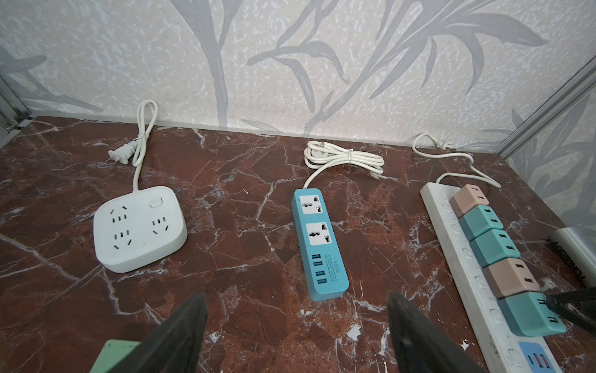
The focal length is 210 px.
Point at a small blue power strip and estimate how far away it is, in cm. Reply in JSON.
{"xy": [327, 281], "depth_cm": 27.6}
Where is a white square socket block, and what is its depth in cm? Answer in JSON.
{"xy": [139, 224], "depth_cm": 27.8}
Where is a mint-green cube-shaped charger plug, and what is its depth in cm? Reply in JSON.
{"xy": [481, 220], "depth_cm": 33.8}
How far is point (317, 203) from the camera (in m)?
0.352
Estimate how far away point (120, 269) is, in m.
0.258
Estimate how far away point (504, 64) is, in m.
0.460
